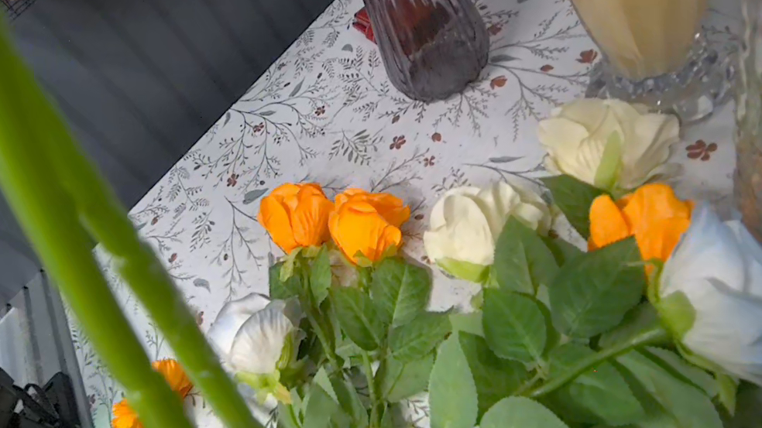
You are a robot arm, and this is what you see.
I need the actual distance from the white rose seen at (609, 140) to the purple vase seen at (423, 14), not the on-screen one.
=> Around 18.0 cm.
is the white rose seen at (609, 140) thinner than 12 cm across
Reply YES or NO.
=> YES.
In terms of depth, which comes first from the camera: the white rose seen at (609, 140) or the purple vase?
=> The white rose.
